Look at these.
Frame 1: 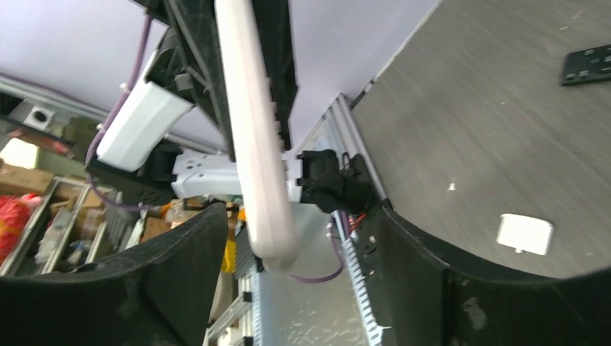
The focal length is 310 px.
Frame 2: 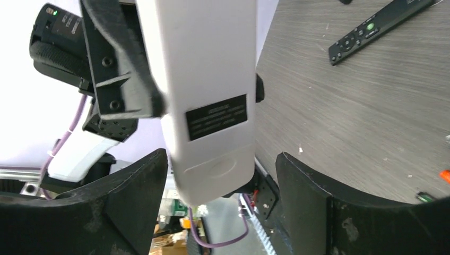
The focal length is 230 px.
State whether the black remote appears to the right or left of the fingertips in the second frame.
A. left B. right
B

